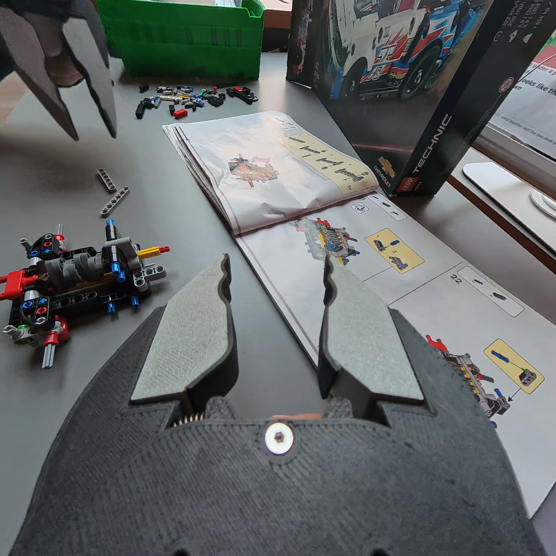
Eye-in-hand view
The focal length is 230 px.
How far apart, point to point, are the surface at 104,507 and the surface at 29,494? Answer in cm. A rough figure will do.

15 centimetres

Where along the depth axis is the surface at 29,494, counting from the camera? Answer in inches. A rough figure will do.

5 inches

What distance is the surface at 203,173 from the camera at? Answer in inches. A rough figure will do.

11 inches

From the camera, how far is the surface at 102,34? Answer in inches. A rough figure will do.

9 inches

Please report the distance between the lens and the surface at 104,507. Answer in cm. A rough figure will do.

4 centimetres

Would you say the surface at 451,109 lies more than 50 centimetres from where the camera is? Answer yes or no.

no

